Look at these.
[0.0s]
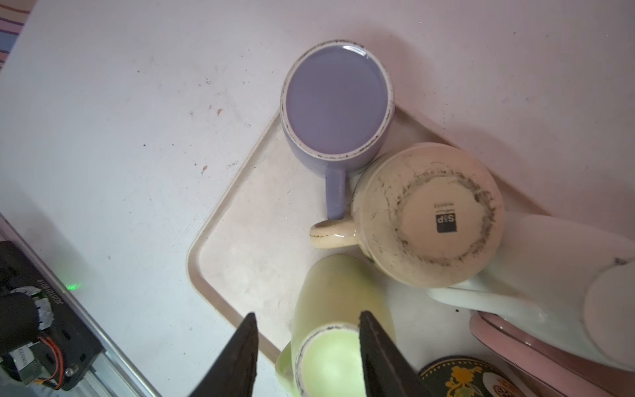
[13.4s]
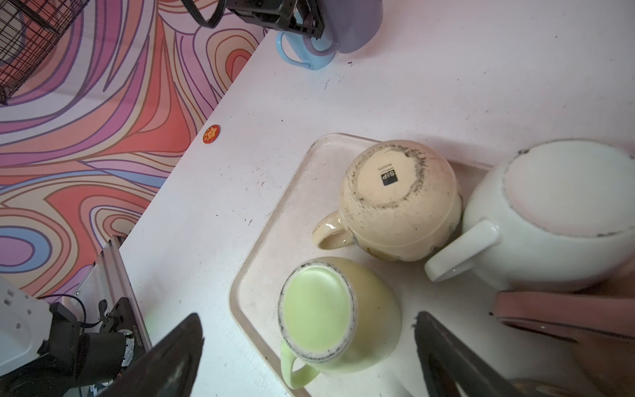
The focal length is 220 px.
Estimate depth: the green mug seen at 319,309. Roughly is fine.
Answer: Measured from the camera, the green mug seen at 319,309 is 14 cm away.
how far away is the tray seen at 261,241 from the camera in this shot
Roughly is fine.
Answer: Seen from the camera, the tray seen at 261,241 lies at a depth of 32 cm.
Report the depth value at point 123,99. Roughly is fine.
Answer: The z-distance from the camera to point 123,99 is 49 cm.
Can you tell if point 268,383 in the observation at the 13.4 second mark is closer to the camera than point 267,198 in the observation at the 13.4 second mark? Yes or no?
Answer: yes
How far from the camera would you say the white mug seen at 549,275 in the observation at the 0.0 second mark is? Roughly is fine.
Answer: The photo places the white mug seen at 549,275 in the observation at the 0.0 second mark at a depth of 12 cm.
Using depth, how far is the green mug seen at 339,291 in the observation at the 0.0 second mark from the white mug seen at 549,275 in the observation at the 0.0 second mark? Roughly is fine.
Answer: The actual distance between the green mug seen at 339,291 in the observation at the 0.0 second mark and the white mug seen at 549,275 in the observation at the 0.0 second mark is close to 12 cm.
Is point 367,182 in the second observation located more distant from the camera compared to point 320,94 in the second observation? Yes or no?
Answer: no
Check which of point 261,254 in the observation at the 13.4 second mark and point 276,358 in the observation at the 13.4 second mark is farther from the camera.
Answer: Between point 276,358 in the observation at the 13.4 second mark and point 261,254 in the observation at the 13.4 second mark, the one that lies farther from the camera is point 261,254 in the observation at the 13.4 second mark.
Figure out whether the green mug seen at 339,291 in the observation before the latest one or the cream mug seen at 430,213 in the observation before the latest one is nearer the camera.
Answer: Looking at the cream mug seen at 430,213 in the observation before the latest one and the green mug seen at 339,291 in the observation before the latest one, the camera sits closer to the cream mug.
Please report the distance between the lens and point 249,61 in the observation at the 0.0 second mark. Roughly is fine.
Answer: In camera coordinates, point 249,61 in the observation at the 0.0 second mark has a depth of 25 cm.
